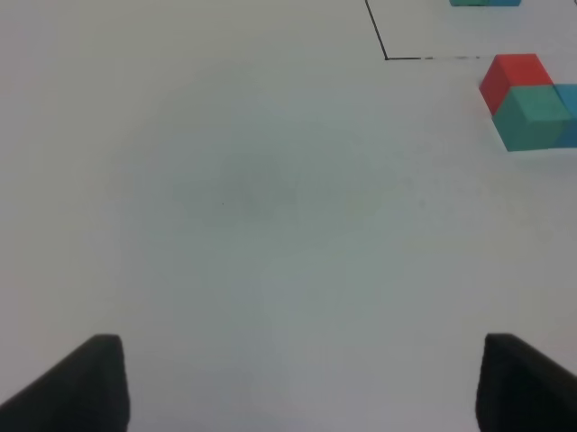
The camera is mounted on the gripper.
The forward distance from the fingertips along the approach axis to the teal-green cube at (532,117) is 350 millimetres.
The Euclidean distance from the gripper fingertips to the red block at (511,69) is 438 millimetres.
Relative to the gripper, the teal-green cube at (532,117) is on the right.
